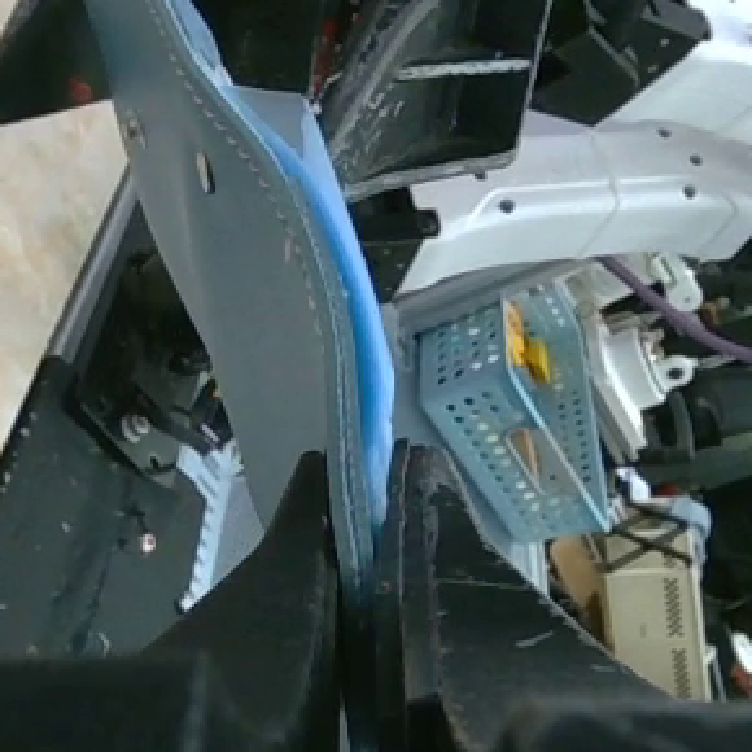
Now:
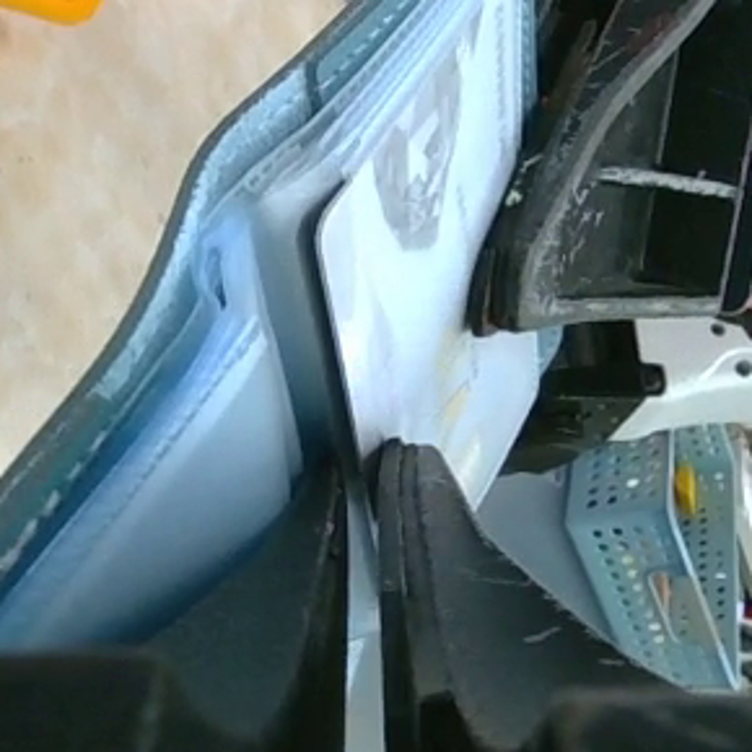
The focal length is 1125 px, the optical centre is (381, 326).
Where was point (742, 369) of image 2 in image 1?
[505, 206]
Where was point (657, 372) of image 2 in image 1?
[431, 216]
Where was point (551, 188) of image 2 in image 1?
moved
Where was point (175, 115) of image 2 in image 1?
out of view
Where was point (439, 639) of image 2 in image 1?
on the gripper
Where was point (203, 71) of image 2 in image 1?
out of view
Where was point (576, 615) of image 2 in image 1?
on the gripper
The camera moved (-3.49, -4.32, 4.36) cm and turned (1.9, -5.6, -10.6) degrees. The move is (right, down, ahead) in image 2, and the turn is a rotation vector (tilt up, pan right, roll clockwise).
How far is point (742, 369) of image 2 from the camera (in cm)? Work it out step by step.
Same point in image 1: (505, 206)
Lens distortion: small
Without the rotation = (505, 206) rotated by (-1.9, 5.6, 10.6) degrees = (634, 277)
Disparity in x = 634 − 742 = -108 px
Pixels from centre = 634 − 381 = 253 px
Depth = (focal length × move right − pixels from centre × move ahead) ÷ disparity = (1125 × (-3.49) − 253 × 4.36) ÷ (-108) = (-3926.25 − 1103.08) ÷ (-108) = -5029.33 ÷ (-108) = 46.6 cm
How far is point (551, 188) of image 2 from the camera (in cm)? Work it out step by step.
Same point in image 1: it moved, so can't triangulate
Estimated depth ≈ 16.4 cm
